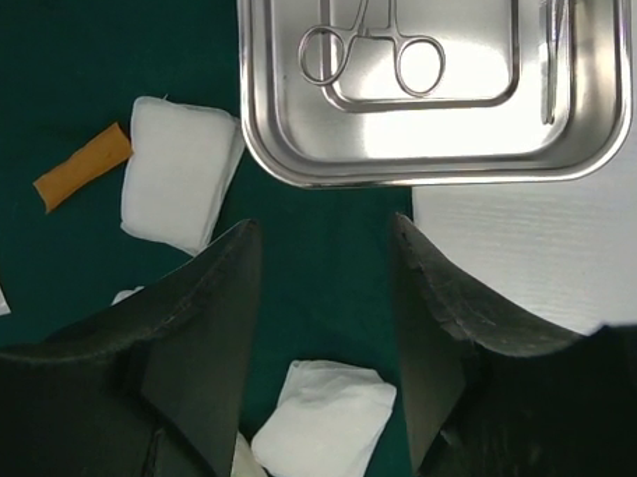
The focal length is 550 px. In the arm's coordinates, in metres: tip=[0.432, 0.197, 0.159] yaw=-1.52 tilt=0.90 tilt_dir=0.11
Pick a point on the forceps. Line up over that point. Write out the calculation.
Forceps: at (375, 29)
Going straight down, the gripper lands at: (352, 203)
Offset right in the picture ≈ 0.013 m
Offset up in the picture ≈ 0.082 m
Picture right, in the arm's axes = (cos(yaw), sin(yaw)) = (cos(-1.52), sin(-1.52)) = (0.051, -0.999)
Picture up, in the arm's axes = (-sin(yaw), cos(yaw)) = (0.999, 0.051)
Move = offset right × picture right + offset up × picture up = 0.013 × (0.051, -0.999) + 0.082 × (0.999, 0.051) = (0.083, -0.009) m
Target = tip + move = (0.432, 0.197) + (0.083, -0.009) = (0.515, 0.188) m
Length of the move = √(0.083² + (-0.009)²) = 0.083 m
Lined up before moving (within 0.02 m)? 0.083 ≥ 0.02, so no
